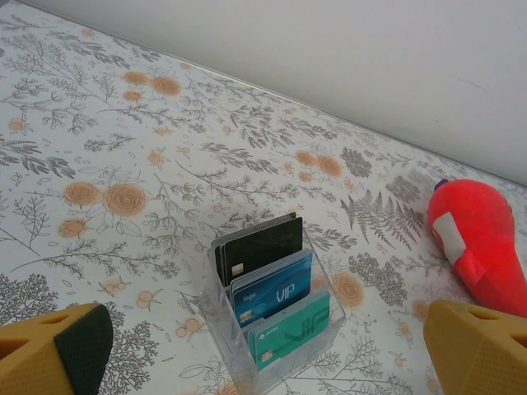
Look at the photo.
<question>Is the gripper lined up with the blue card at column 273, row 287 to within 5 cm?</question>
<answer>Nope.</answer>
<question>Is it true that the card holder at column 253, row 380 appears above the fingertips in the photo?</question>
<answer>Nope.</answer>
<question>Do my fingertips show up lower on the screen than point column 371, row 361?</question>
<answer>Nope.</answer>
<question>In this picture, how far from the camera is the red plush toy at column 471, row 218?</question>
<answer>41.2 cm.</answer>
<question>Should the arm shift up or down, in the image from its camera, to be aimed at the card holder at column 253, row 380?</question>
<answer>Down.</answer>
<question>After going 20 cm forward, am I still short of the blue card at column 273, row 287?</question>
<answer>Nope.</answer>
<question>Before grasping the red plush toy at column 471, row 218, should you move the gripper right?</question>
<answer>Yep.</answer>
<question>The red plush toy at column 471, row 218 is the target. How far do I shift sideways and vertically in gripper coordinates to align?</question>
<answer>Right by 26.6 cm, down by 12.9 cm.</answer>
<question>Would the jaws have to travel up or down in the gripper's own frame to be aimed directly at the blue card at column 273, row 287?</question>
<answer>Down.</answer>
